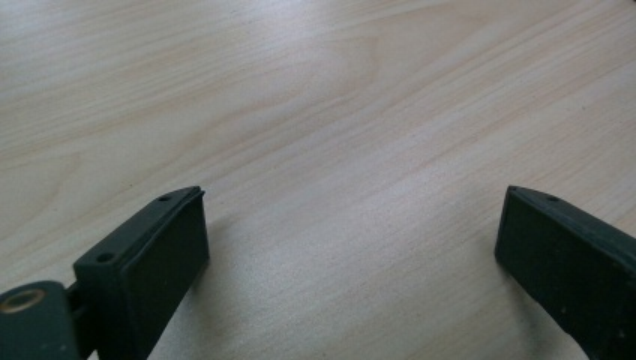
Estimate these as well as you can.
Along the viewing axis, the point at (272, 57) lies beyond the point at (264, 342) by 0.052 meters.
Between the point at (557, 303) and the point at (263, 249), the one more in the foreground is the point at (557, 303).
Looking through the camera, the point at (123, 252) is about 0.060 meters away.
